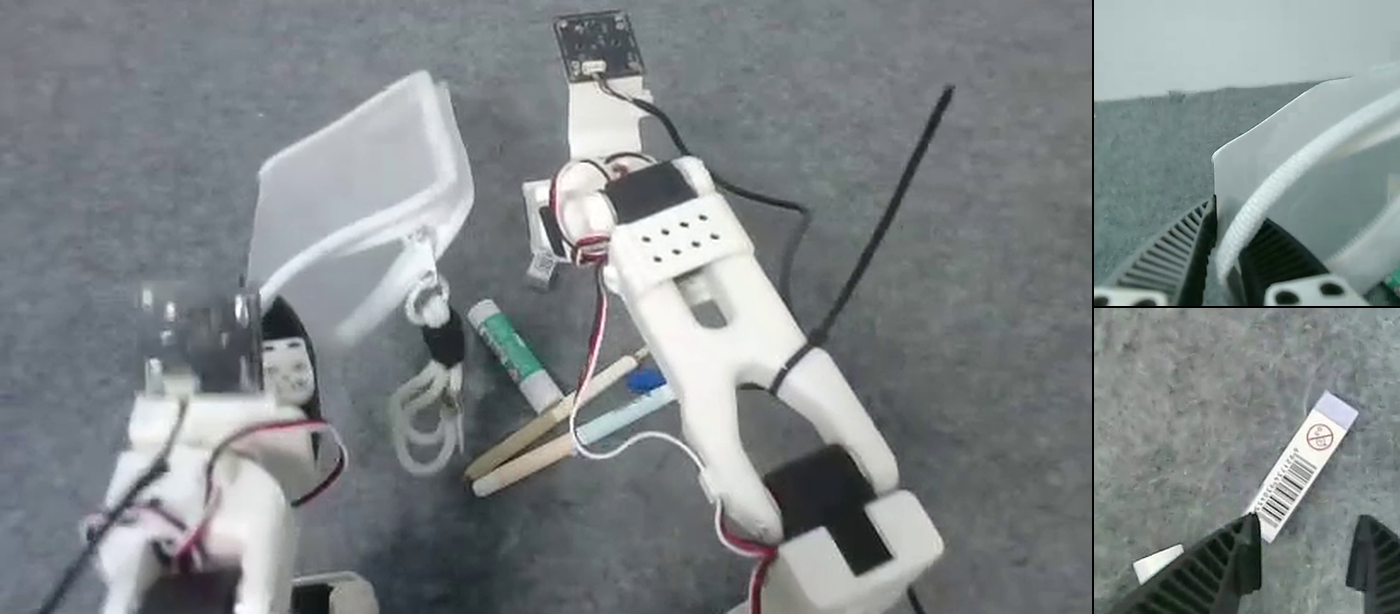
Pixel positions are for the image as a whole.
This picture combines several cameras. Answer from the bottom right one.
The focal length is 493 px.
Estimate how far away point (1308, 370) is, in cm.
20.7
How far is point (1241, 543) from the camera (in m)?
0.121
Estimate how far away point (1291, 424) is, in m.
0.206
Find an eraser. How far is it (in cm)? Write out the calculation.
Pixel: (1299, 469)
Edge pixels: (1280, 454), (1315, 478)
Size in the image = sqrt((1315 - 1280)^2 + (478 - 454)^2) = 42 px
True size: about 1.8 cm
Depth = focal length * true size / size in the image = 493 * 1.8 / 42 = 21.1 cm
